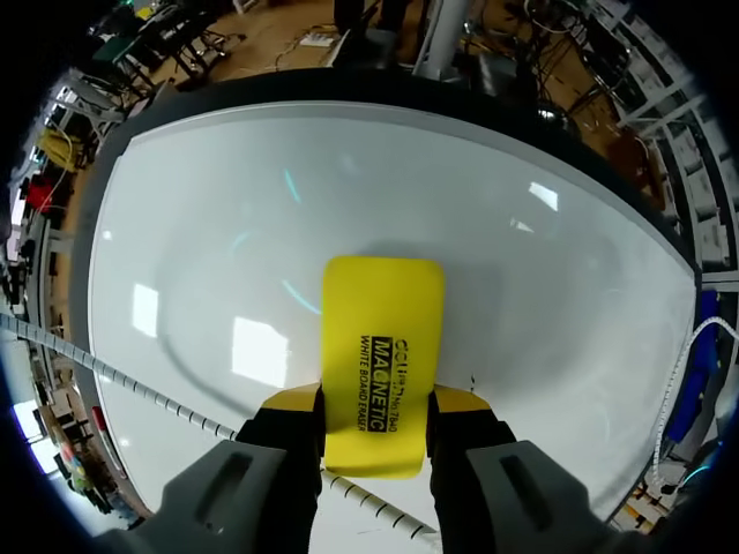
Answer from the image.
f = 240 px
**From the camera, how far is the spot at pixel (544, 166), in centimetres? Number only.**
12.3

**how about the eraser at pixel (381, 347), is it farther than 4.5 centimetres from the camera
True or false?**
True

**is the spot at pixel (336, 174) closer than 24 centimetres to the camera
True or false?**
True

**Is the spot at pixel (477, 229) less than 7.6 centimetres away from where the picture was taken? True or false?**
False

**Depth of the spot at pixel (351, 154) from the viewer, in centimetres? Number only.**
12.5

